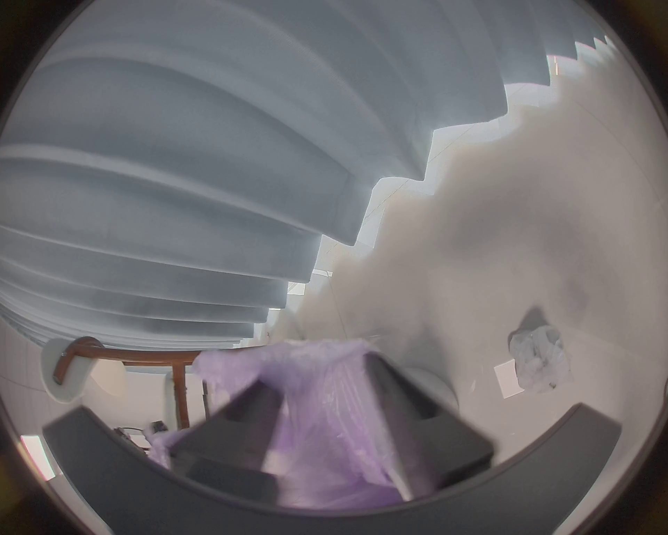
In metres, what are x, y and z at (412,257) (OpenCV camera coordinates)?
(0.166, -0.022, 0.359)

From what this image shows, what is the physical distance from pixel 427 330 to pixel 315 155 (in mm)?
392

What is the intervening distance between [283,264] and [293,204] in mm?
202

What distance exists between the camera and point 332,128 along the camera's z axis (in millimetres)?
269

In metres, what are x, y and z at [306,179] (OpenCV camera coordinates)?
(-0.049, -0.161, 0.308)

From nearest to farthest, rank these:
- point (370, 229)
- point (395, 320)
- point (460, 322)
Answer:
1. point (460, 322)
2. point (395, 320)
3. point (370, 229)

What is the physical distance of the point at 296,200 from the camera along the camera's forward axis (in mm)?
311

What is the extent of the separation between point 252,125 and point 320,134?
120 millimetres

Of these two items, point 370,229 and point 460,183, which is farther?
point 370,229

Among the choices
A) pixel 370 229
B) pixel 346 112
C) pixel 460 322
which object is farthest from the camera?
pixel 370 229

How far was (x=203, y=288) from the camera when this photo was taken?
0.45 metres

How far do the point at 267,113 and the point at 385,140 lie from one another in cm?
19.9

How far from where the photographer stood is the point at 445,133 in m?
0.32

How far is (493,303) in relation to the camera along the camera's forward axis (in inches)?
9.18

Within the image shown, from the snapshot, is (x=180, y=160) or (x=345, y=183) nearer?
(x=180, y=160)

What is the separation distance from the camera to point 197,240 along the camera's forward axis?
32.3 cm

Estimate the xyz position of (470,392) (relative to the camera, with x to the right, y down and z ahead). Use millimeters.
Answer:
(240, 216, 227)

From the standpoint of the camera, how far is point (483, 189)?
262 mm

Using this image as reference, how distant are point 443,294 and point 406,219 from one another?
180 millimetres

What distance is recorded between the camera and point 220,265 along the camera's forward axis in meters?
0.37

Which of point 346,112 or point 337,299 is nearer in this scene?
point 346,112

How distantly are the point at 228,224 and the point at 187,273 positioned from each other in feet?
0.69

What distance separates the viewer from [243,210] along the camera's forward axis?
0.37 metres
